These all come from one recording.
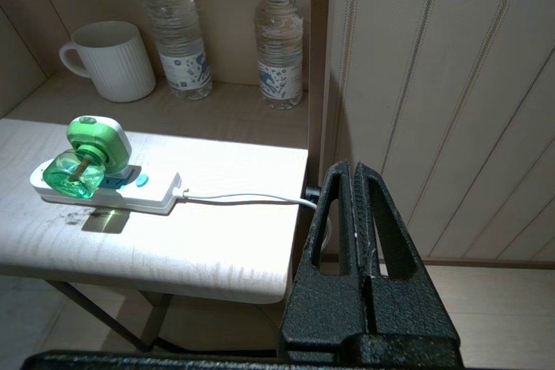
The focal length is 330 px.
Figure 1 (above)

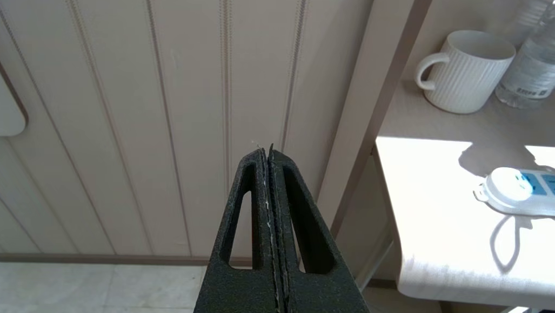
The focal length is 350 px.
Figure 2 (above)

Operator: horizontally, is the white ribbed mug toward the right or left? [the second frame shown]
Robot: right
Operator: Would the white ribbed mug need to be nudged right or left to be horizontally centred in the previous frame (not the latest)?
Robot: right
